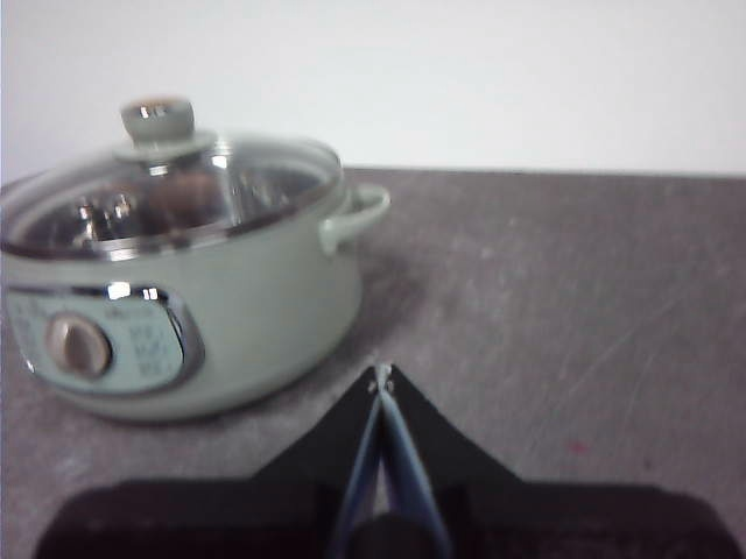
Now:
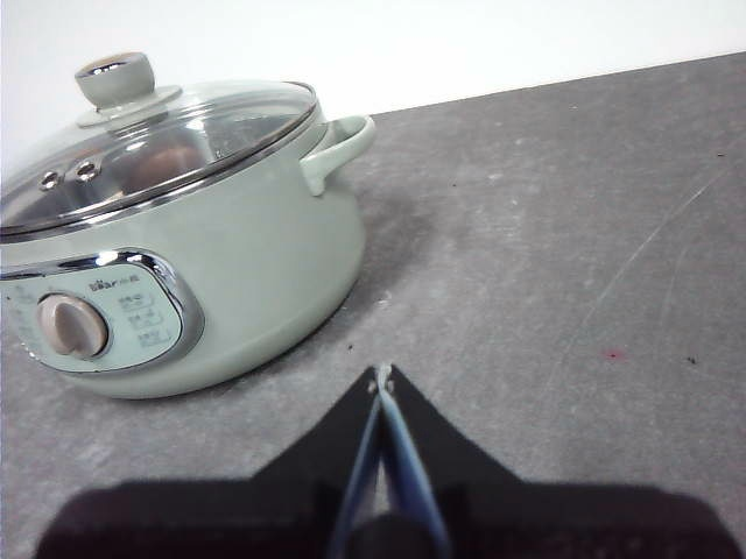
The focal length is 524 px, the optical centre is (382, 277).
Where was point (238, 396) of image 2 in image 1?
[219, 432]
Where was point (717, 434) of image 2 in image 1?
hidden
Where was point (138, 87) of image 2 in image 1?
[177, 131]
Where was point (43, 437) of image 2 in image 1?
[19, 444]
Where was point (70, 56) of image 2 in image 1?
[95, 63]
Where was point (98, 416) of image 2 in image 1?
[77, 432]
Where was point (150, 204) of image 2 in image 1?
[177, 246]
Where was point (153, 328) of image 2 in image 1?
[155, 360]
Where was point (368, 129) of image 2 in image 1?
[385, 207]
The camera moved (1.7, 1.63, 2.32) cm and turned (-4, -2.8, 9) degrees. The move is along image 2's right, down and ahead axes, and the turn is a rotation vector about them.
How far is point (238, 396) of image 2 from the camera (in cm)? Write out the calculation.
In image 1: (219, 432)
Lens distortion: small
Without the rotation = (219, 432) rotated by (4, 2.8, -9) degrees = (272, 412)
Parallax in x = 272 - 238 = 34 px
Pixels from centre = 272 - 382 = -110 px
Depth = (focal length * move right - pixels from centre * move ahead) / parallax = (524 * 1.7 - (-110) * 2.32) / 34 = (890.8 - (-255.2)) / 34 = 1146 / 34 = 33.7 cm
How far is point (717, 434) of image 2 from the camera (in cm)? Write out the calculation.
In image 1: hidden, so can't triangulate
Estimated depth ≈ 23.6 cm
